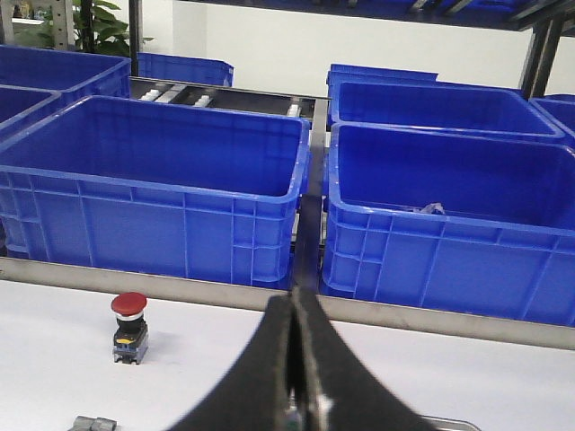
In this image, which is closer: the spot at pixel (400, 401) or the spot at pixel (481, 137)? The closer one is the spot at pixel (400, 401).
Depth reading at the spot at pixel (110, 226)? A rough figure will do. 60 cm.
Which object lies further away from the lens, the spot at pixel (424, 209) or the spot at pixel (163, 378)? The spot at pixel (424, 209) is the more distant one.
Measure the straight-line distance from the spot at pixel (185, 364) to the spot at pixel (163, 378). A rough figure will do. I get 3 cm.
